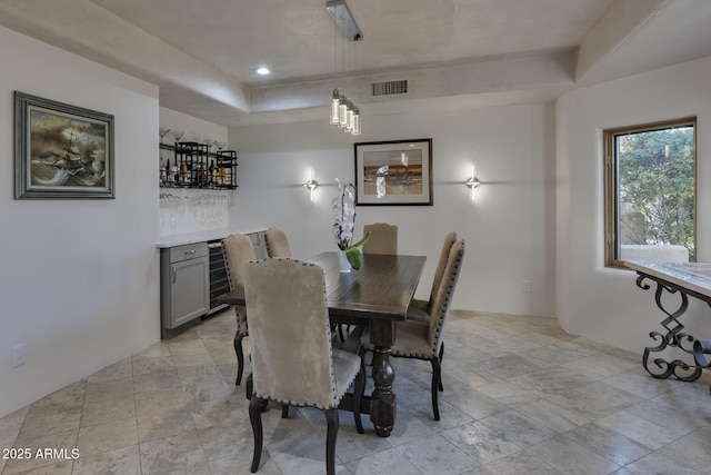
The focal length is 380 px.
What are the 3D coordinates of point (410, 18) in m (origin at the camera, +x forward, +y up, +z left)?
(2.89, 1.65, -0.41)

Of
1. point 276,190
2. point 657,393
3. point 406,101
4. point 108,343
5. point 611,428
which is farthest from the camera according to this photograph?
point 276,190

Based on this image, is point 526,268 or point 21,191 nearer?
point 21,191

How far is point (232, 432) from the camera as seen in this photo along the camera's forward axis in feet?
7.15

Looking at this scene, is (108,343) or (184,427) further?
(108,343)

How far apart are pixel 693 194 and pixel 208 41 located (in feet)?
13.7

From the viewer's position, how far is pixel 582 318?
12.3ft

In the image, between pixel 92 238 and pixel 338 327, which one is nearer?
pixel 92 238

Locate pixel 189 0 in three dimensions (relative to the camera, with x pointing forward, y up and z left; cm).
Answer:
(262, 161, 113)

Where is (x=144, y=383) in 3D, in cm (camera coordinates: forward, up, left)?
(281, -107, 154)

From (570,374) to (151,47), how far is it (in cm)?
421

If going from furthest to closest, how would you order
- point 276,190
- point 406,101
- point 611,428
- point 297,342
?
point 276,190 → point 406,101 → point 611,428 → point 297,342

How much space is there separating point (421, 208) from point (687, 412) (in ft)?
9.88

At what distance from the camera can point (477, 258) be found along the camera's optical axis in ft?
15.0

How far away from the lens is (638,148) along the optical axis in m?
3.46

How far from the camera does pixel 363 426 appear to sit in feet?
7.29

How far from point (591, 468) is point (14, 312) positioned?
135 inches

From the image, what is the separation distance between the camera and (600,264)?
145 inches

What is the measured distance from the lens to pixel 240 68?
3920 millimetres

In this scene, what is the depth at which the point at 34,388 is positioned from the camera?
2.56 m

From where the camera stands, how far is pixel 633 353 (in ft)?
10.9

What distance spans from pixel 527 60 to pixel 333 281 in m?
2.94

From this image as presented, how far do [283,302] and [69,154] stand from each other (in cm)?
225
